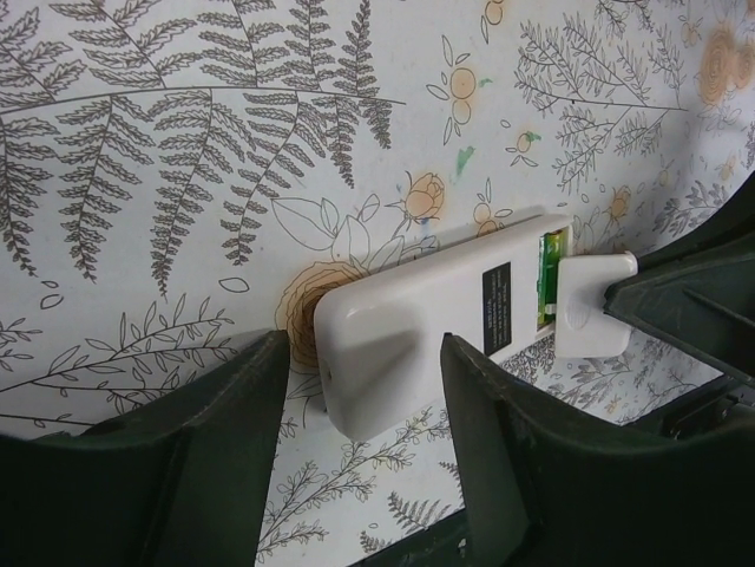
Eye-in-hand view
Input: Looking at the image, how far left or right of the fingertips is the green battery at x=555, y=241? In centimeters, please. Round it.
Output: right: 8
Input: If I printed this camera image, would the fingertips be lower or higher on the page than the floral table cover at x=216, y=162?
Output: lower
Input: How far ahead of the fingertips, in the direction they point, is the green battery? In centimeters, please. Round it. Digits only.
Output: 6
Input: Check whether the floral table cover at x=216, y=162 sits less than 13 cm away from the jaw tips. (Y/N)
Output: Y
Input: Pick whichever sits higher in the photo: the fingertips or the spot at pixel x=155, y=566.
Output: the fingertips
